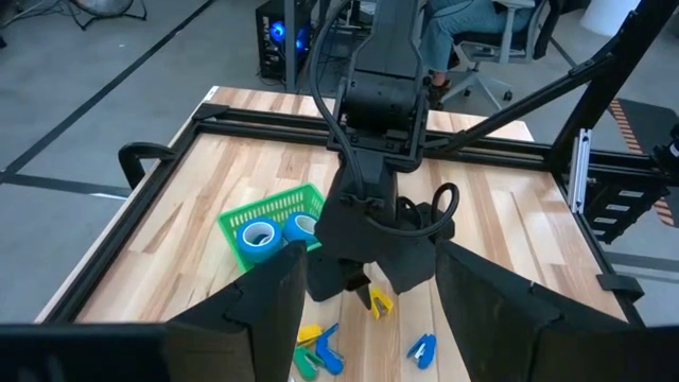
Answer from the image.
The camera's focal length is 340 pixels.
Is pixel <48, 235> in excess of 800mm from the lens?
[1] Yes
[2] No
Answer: 1
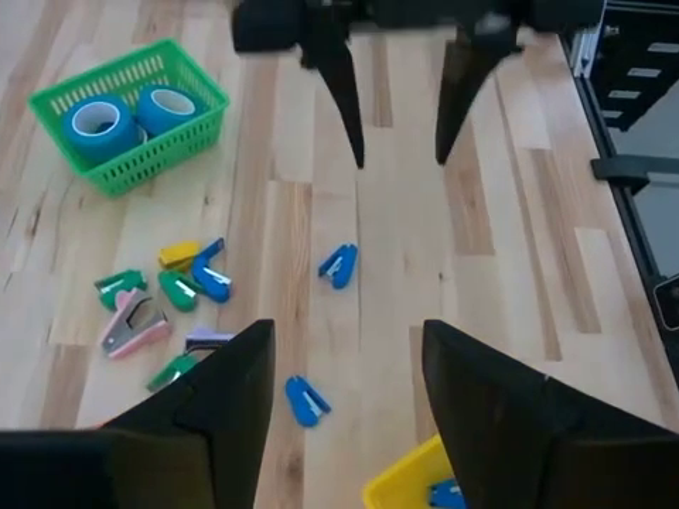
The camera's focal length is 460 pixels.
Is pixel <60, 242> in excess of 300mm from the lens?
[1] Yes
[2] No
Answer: 1
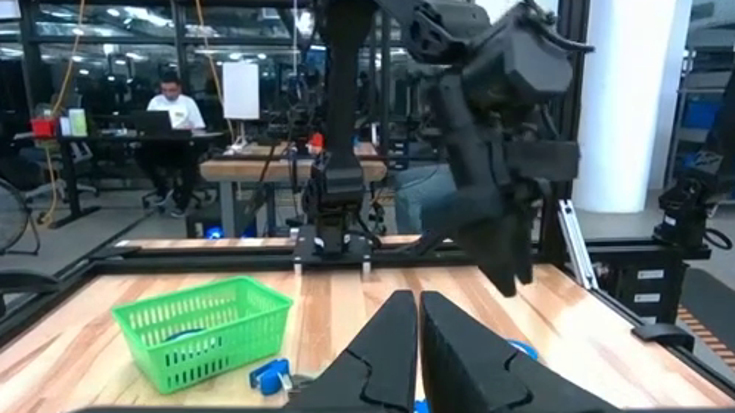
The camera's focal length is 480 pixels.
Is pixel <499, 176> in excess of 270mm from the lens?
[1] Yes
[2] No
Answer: 1
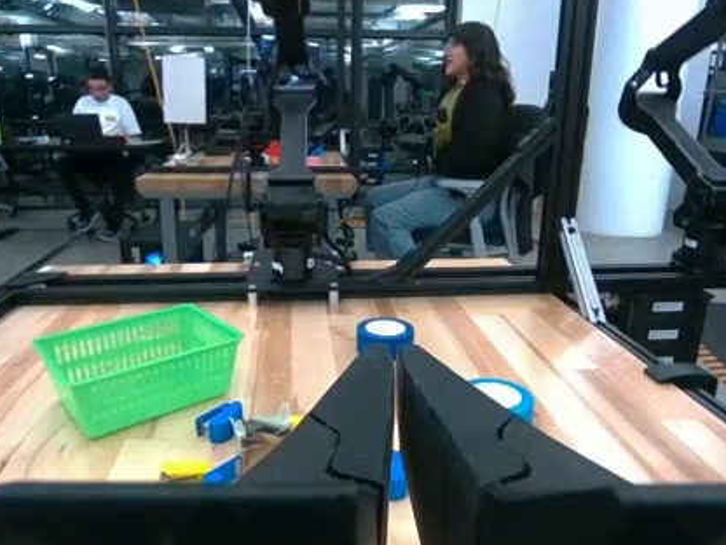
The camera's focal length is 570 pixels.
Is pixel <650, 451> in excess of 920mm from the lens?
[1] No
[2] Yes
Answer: 1
